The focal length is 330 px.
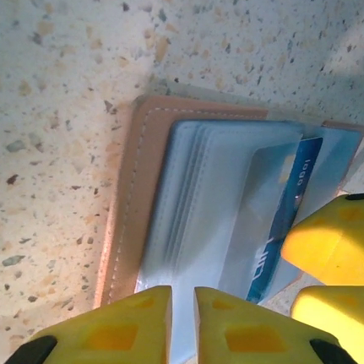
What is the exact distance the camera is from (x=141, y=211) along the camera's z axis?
9.2cm

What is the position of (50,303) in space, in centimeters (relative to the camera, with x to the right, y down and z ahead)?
(-3.5, 3.2, 8.6)

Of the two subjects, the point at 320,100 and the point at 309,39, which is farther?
the point at 320,100

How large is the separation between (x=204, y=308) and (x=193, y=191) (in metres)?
0.032

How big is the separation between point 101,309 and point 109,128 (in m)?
0.042

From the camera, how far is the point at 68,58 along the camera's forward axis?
6.4 cm

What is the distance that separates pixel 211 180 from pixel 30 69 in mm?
55

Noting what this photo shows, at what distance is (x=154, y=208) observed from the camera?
0.093 m

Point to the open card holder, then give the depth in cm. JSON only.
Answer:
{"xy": [129, 193], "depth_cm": 8.9}

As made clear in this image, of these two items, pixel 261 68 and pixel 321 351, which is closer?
pixel 321 351

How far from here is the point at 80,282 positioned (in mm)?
91

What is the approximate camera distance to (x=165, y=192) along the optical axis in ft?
0.296

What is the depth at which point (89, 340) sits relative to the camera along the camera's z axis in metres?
0.066

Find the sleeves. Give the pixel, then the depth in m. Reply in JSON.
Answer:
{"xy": [204, 193], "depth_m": 0.096}

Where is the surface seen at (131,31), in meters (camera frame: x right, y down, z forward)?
(-0.011, -0.032, 0.071)

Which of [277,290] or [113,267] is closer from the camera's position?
[113,267]

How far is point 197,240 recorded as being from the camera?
4.08 inches

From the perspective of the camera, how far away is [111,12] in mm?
66

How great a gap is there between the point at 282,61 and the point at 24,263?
0.102 meters
